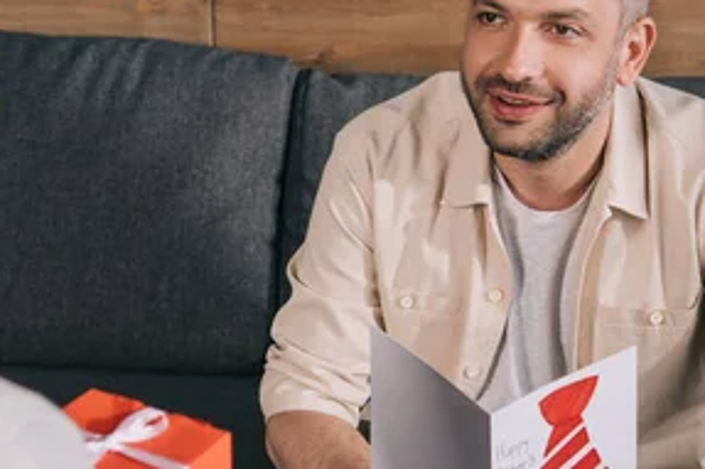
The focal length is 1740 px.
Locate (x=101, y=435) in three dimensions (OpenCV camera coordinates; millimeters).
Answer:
(-181, 146, 1252)

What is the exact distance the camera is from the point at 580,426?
57.7 inches

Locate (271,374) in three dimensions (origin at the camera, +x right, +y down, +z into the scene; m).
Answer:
(-0.09, 0.15, 1.85)

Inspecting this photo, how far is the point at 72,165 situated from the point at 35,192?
0.06 meters

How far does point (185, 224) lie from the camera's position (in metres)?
2.18

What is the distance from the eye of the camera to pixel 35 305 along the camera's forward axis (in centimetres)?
219

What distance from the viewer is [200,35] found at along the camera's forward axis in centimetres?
264

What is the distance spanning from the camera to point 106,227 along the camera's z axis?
2.18 metres

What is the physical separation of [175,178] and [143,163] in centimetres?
5

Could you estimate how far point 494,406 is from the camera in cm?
185

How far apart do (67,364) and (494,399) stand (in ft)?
2.09

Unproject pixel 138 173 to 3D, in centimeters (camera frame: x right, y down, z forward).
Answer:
(-27, -8, 219)

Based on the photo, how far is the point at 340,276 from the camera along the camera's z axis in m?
1.84

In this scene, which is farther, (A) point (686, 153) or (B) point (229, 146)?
(B) point (229, 146)

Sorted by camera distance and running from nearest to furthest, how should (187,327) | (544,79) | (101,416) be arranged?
1. (101,416)
2. (544,79)
3. (187,327)

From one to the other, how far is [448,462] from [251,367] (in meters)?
0.75

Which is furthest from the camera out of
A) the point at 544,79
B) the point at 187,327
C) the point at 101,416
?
the point at 187,327

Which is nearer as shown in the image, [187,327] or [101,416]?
[101,416]

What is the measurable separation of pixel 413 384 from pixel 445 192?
0.41 meters

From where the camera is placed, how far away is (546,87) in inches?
68.3

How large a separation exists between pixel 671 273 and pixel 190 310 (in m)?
0.64

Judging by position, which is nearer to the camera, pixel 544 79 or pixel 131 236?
pixel 544 79

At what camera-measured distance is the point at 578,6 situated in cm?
172
